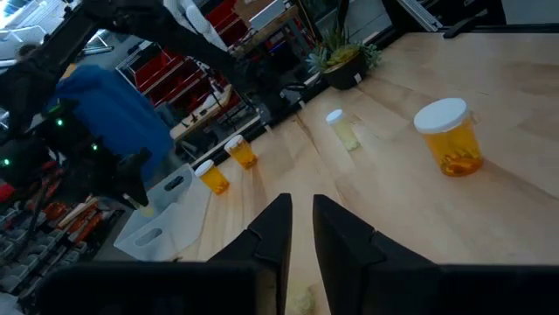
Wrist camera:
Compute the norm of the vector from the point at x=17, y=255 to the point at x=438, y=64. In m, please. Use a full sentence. The point at x=17, y=255 and the point at x=438, y=64 are 4.423 m apart.
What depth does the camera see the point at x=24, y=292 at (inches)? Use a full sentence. The point at x=24, y=292 sits 120.1 in from the camera.
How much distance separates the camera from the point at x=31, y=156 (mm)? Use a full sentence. The range from the camera to the point at x=31, y=156 is 404 mm.
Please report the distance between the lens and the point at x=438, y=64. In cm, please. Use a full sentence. The camera sees the point at x=438, y=64 at a depth of 47.8 cm.
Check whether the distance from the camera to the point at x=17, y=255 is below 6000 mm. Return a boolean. True
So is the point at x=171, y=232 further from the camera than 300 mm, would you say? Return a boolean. True
